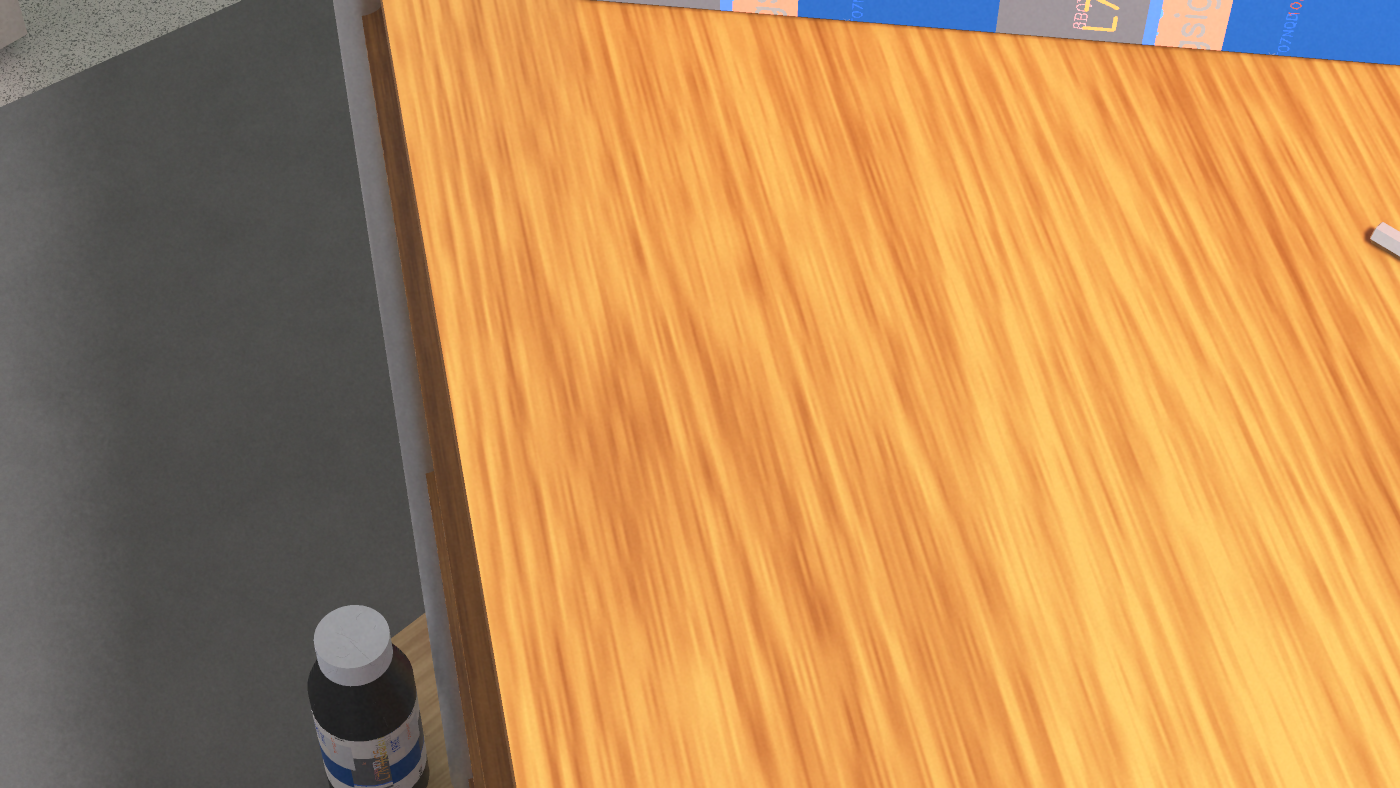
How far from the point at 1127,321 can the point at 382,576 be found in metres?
0.80

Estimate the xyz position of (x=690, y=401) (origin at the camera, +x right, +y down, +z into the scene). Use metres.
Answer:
(-0.001, 0.001, 0.295)

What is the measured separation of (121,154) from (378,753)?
0.44 meters

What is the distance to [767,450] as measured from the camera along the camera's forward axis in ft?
0.95

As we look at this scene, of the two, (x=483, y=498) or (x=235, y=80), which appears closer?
(x=483, y=498)

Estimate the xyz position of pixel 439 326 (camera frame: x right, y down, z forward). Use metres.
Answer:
(-0.034, -0.009, 0.303)

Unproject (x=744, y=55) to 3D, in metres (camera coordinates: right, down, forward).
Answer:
(0.006, -0.049, 0.336)

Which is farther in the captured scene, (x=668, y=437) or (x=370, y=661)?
(x=370, y=661)

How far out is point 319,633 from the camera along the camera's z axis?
92.0cm

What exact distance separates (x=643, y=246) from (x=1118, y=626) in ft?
0.27

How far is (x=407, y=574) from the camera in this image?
1073 mm

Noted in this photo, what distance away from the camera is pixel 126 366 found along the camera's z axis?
1152 millimetres

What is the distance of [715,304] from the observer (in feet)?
1.00

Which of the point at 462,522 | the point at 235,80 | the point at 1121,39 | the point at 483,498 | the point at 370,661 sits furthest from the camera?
the point at 235,80

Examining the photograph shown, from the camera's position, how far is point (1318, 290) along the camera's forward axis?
0.31m

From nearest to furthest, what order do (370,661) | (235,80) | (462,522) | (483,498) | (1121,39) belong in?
1. (483,498)
2. (1121,39)
3. (462,522)
4. (370,661)
5. (235,80)

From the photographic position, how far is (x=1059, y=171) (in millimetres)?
322

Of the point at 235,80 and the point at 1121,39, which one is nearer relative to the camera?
the point at 1121,39

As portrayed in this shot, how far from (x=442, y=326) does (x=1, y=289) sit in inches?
37.00

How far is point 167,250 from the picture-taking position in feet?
3.94

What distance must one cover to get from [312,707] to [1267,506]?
70.3 centimetres

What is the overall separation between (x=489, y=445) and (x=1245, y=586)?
9.4 cm

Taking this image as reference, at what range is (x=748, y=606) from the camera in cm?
27.5
